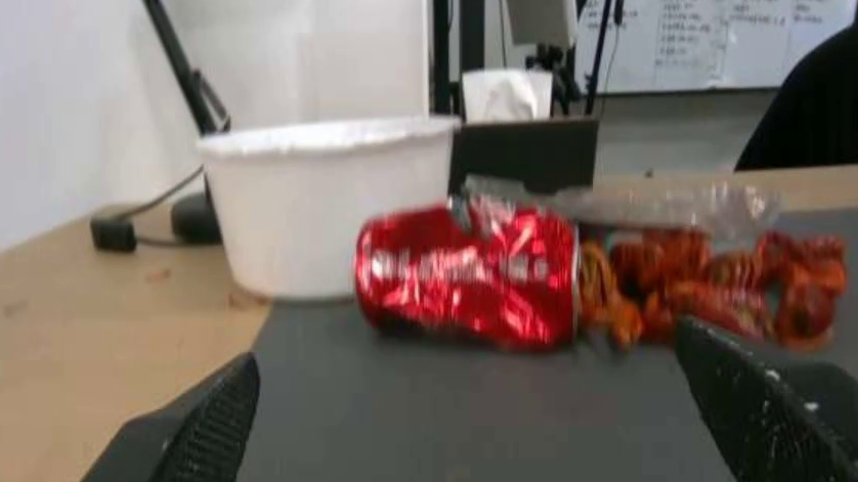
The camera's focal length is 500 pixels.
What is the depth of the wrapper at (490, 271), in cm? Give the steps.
True size ≈ 13.8 cm
Edges: (355, 252), (577, 284)
Size in the image = sqrt((577 - 355)^2 + (284 - 252)^2) = 224 px
Distance = focal length * true size / size in the image = 500 * 13.8 / 224 = 30.8 cm
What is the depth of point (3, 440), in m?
0.260
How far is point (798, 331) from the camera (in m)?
0.302
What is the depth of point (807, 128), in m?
1.620
